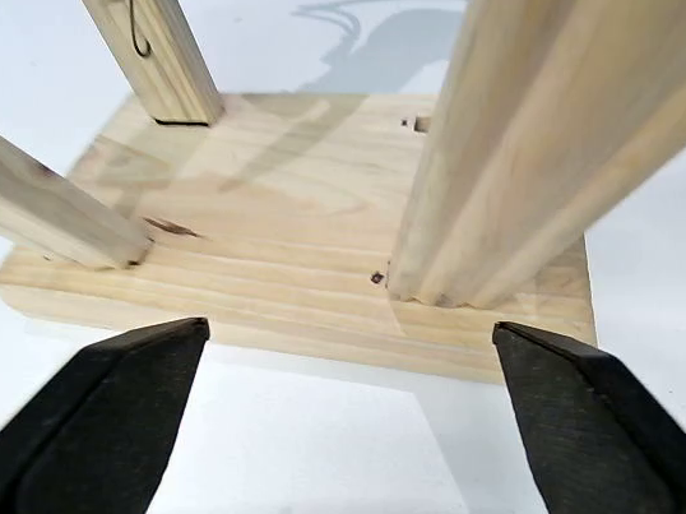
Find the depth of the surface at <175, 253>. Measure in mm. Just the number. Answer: 163
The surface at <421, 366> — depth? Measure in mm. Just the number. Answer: 138
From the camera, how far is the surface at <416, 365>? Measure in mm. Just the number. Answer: 139
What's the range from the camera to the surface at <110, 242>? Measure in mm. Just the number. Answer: 153
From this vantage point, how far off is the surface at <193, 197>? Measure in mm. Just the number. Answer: 182
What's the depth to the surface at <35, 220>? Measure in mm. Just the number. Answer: 132
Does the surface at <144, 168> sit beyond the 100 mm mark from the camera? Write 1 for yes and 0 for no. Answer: 1
